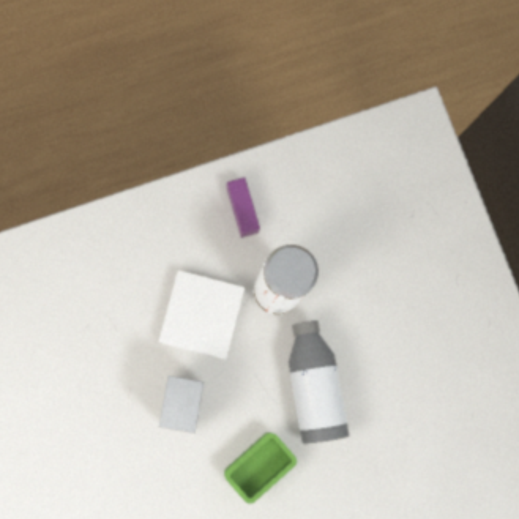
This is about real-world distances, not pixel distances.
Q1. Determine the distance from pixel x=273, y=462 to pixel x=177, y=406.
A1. 14.7 centimeters.

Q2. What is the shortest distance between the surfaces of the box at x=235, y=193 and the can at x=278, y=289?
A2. 4.6 centimeters.

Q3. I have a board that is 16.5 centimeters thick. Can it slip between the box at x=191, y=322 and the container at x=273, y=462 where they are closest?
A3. No.

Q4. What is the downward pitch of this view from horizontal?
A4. 77°.

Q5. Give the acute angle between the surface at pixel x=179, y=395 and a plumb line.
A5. 90°.

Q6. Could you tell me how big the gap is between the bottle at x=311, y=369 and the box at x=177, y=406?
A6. 9.6 centimeters.

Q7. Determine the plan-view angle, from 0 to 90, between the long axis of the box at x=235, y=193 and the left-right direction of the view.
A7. 73°.

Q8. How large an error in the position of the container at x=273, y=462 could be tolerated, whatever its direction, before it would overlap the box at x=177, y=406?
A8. 5.4 centimeters.

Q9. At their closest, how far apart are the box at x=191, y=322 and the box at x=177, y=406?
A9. 3.3 centimeters.

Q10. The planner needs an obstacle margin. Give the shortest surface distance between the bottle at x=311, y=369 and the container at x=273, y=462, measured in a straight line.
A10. 1.5 centimeters.

